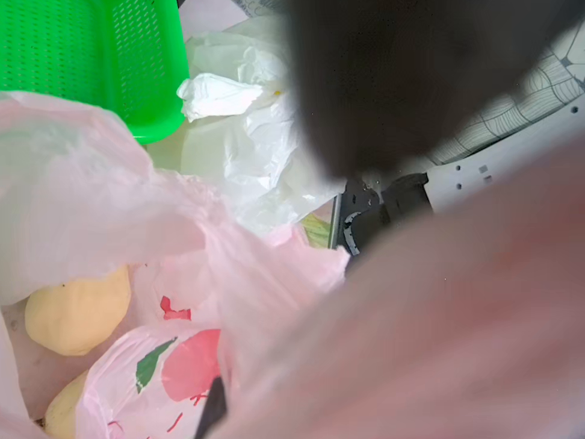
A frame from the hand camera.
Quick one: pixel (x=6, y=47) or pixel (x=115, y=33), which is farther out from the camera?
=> pixel (x=115, y=33)
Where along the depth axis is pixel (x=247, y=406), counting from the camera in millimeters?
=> 85mm
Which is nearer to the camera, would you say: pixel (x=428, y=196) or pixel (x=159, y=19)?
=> pixel (x=159, y=19)
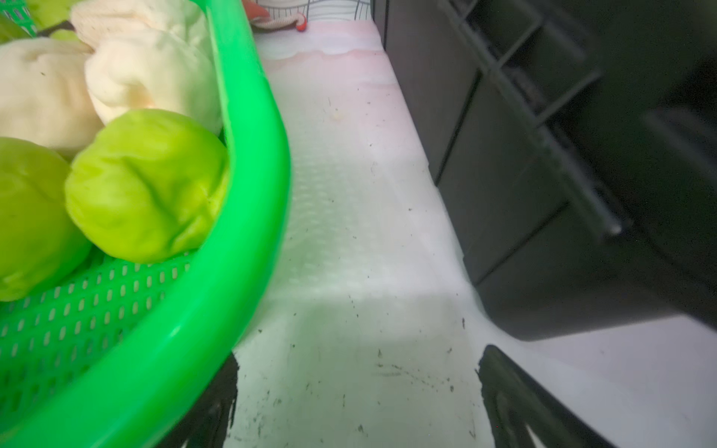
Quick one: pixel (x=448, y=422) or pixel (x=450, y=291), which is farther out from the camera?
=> pixel (x=450, y=291)
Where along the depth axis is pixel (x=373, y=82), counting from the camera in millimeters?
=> 248mm
